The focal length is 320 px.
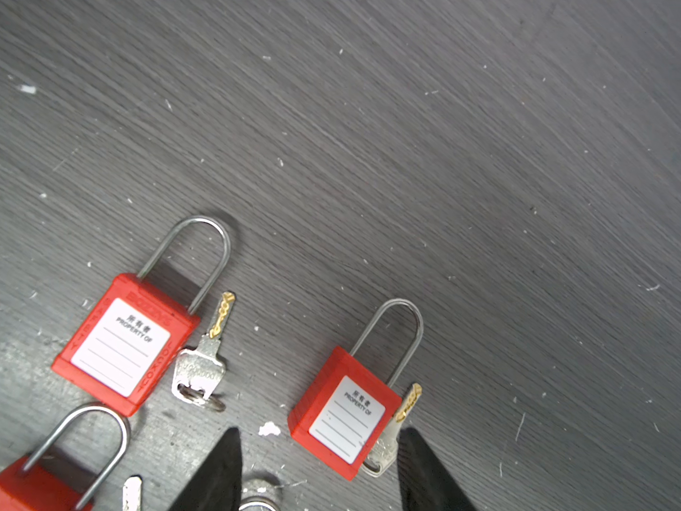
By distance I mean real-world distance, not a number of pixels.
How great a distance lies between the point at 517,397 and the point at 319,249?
15.1 centimetres

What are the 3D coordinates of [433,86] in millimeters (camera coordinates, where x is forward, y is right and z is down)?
(200, 56, -96)

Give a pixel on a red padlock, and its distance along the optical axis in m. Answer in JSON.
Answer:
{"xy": [344, 417], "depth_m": 0.155}

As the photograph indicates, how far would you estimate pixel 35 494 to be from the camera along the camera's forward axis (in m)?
0.125

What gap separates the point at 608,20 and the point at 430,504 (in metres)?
0.314

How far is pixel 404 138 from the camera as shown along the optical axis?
0.193 metres

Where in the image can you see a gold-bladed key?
[397,427]

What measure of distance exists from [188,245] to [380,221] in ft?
0.343

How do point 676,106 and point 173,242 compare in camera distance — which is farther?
point 676,106

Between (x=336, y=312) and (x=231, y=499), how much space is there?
4.18 inches

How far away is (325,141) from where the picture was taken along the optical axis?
18.0cm

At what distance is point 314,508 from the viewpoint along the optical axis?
0.169 metres

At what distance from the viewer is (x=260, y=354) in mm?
166

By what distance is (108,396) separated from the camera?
12.9cm

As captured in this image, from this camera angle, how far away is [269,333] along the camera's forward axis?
0.167 m

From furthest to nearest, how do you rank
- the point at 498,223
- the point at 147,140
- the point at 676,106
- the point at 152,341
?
the point at 676,106
the point at 498,223
the point at 147,140
the point at 152,341

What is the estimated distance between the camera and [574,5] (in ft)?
0.759

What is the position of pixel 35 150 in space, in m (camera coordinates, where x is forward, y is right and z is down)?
(0.143, -0.144, -0.046)

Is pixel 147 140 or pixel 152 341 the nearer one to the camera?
pixel 152 341
